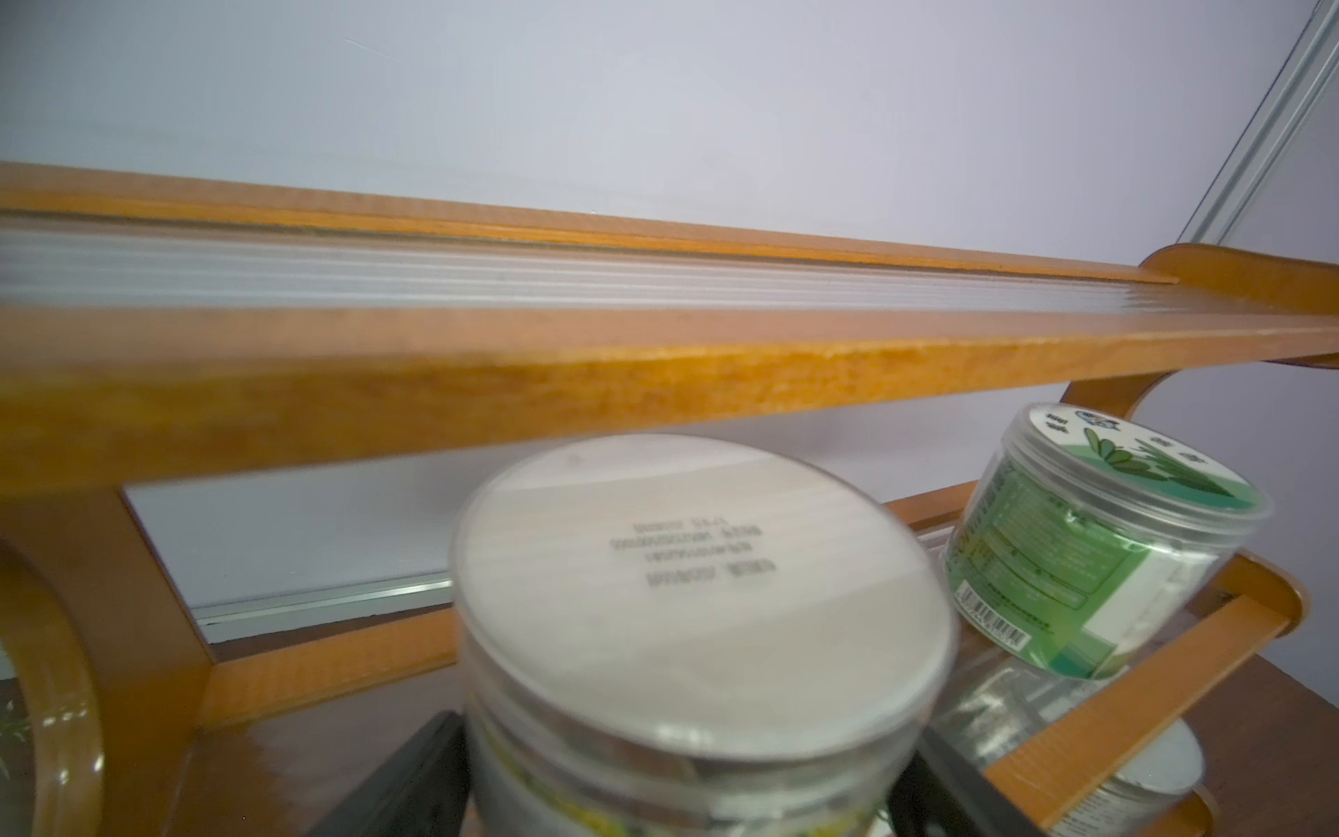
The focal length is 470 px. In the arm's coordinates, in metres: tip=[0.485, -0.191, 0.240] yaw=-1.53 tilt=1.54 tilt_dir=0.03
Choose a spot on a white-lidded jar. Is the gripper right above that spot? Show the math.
White-lidded jar: at (695, 601)
Spot straight below the gripper: (671, 720)
Offset right in the image ~ 0.000 m
Offset up in the image ~ -0.002 m
Image right, in the arm's axes = (cos(yaw), sin(yaw)) = (cos(-1.53), sin(-1.53)) = (0.041, -0.999)
Image up, in the arm's axes = (-sin(yaw), cos(yaw)) = (0.999, 0.041)
Move = offset right * image right + offset up * image up = 0.000 * (0.041, -0.999) + (-0.002) * (0.999, 0.041) = (-0.002, 0.000) m
Goal = tip + move = (0.485, -0.191) + (-0.002, 0.000) = (0.483, -0.191) m
Distance to move = sqrt((-0.002)**2 + 0.000**2) = 0.002 m
Lined up (within 0.02 m)? 0.002 < 0.02, so yes
